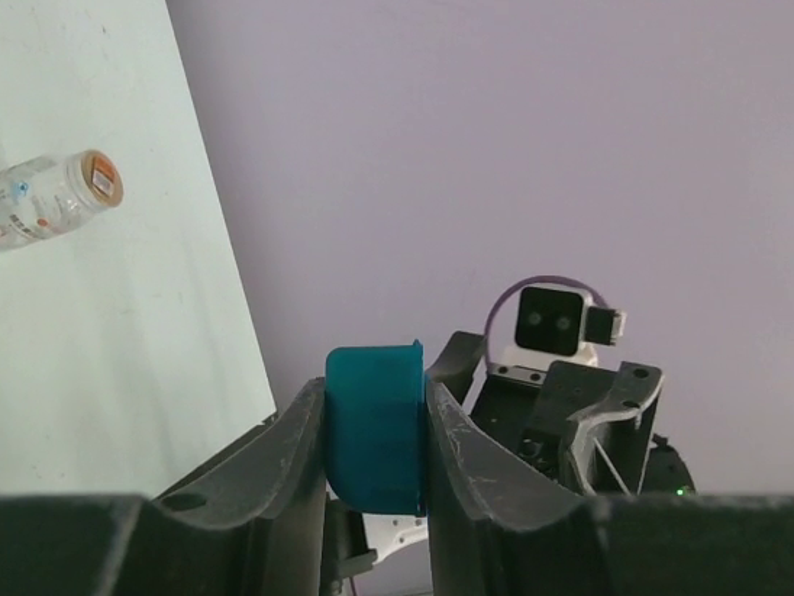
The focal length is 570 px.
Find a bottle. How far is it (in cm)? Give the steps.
Position in the image: (45, 197)
Endpoints: (26, 163), (53, 236)
Span in pixels = sqrt((53 - 26)^2 + (236 - 163)^2) = 78 px
True span: about 4.8 cm
Depth = focal length * true span / span in pixels = 570 * 4.8 / 78 = 35.1 cm
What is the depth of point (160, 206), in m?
0.62
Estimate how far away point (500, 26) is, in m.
0.76
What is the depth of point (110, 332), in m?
0.48
